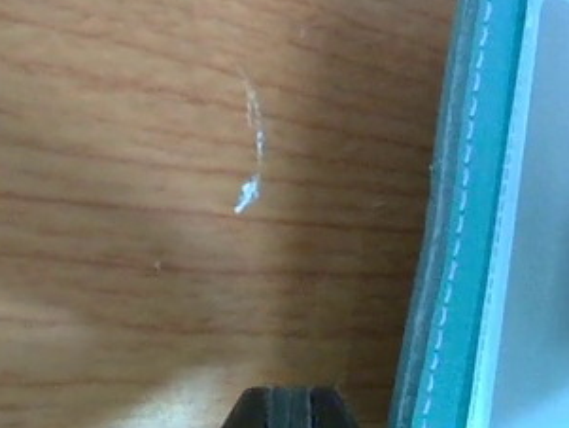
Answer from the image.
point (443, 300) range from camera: 3.9 inches.
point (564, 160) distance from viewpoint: 4.4 inches.
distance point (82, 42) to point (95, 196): 0.8 inches.
